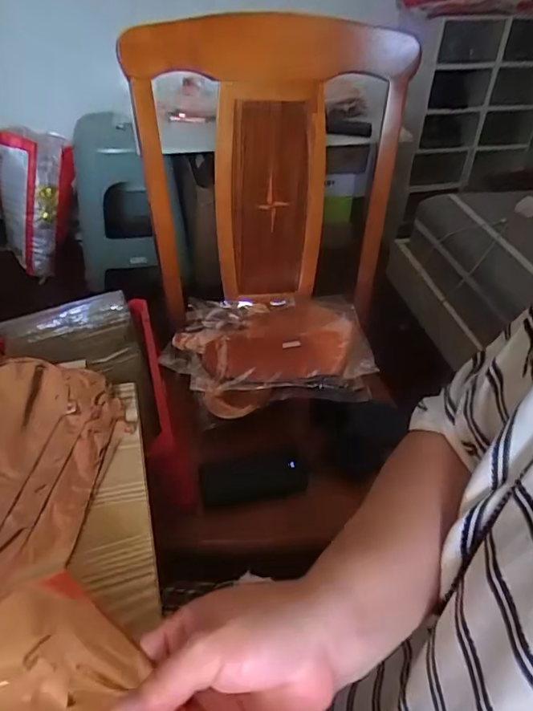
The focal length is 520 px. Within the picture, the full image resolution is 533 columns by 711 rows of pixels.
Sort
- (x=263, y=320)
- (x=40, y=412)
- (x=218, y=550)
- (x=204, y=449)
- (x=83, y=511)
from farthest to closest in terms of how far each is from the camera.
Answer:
(x=263, y=320) > (x=204, y=449) > (x=218, y=550) > (x=40, y=412) > (x=83, y=511)

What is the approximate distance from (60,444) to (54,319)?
0.504m

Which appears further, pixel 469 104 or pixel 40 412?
pixel 469 104

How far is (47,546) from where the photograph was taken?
0.359 m

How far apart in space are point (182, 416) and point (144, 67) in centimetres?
56.7

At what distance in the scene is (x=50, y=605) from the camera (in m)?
0.285

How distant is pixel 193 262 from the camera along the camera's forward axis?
1.884 meters

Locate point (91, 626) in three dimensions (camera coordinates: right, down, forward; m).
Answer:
(-0.096, 0.148, 0.284)

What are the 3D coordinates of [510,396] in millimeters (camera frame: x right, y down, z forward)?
(138, 23, 295)

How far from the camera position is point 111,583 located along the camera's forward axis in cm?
34.1

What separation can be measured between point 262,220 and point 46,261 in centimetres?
122.7

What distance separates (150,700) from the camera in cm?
24.9

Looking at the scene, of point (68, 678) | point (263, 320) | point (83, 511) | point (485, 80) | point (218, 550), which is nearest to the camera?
point (68, 678)

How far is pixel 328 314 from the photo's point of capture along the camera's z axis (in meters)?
0.979

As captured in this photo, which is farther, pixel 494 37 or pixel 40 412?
pixel 494 37

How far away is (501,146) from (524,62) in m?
0.361

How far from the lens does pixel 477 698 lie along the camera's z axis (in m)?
0.234

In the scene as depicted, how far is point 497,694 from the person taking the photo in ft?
0.742

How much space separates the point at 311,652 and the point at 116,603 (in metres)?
0.138

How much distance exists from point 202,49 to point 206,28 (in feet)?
0.137

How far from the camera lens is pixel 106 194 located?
178.4 cm

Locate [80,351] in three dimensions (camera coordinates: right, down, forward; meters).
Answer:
(-0.287, -0.006, 0.803)

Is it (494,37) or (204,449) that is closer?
(204,449)
